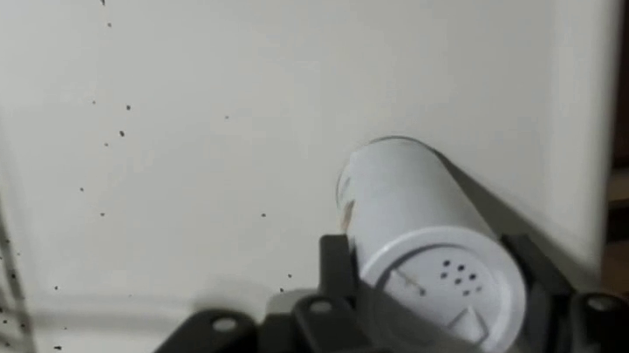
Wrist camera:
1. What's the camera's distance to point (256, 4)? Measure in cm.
22.4 centimeters from the camera.
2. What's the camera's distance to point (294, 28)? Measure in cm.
22.6 centimeters from the camera.
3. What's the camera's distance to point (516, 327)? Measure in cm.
15.2 centimeters from the camera.
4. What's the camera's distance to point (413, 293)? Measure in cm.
15.6 centimeters from the camera.
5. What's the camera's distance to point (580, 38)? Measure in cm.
22.7 centimeters from the camera.
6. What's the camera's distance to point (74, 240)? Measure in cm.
25.0 centimeters from the camera.
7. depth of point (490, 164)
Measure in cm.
Maybe 24.0 centimeters.
